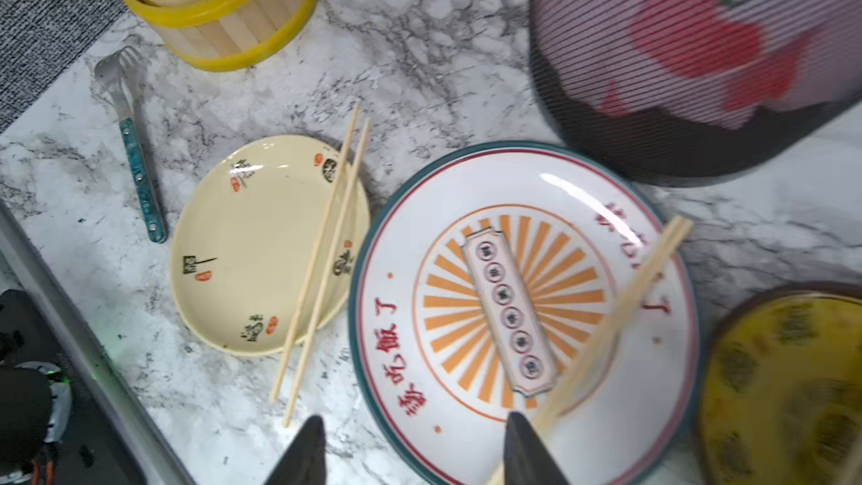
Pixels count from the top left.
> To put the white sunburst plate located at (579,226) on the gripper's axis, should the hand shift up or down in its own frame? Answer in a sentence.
For pointing at the white sunburst plate located at (579,226), the required vertical shift in the tool frame is down.
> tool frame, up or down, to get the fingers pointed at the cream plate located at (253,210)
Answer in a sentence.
To aim directly at the cream plate located at (253,210), the end effector must shift, in its own frame, down.
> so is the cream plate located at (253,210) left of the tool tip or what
Yes.
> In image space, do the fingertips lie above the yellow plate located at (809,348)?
No.
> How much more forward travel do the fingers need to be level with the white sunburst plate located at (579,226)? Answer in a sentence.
Along the tool axis, the white sunburst plate located at (579,226) sits beyond the tool tip by 17.7 cm.
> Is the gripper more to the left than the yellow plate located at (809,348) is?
Yes.
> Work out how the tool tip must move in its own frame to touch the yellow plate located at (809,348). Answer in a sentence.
The TCP reaches the yellow plate located at (809,348) after a tool-frame translation of 21.5 cm to the right, 8.2 cm down and 11.3 cm forward.
